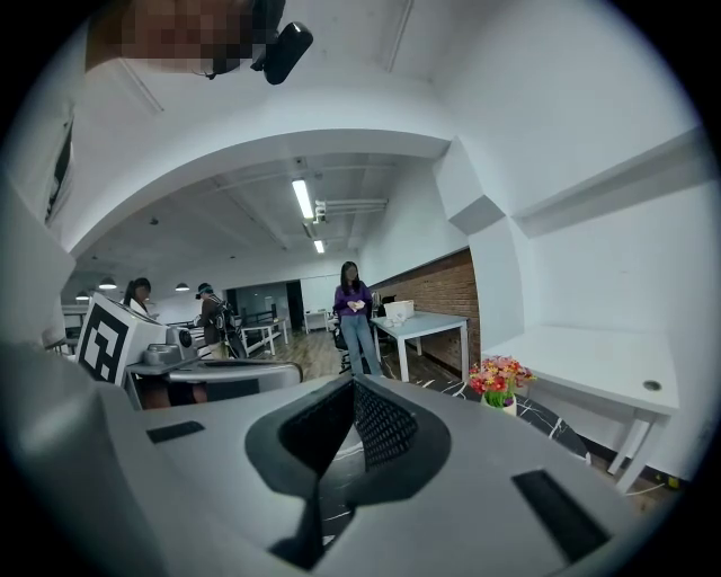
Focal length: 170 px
From where the picture was taken, the spot at 302,187 is about 2.23 m away.
The camera is separated from the flower pot at pixel 499,383 by 0.29 m.
The spot at 456,184 appears at a camera distance of 1.01 m.
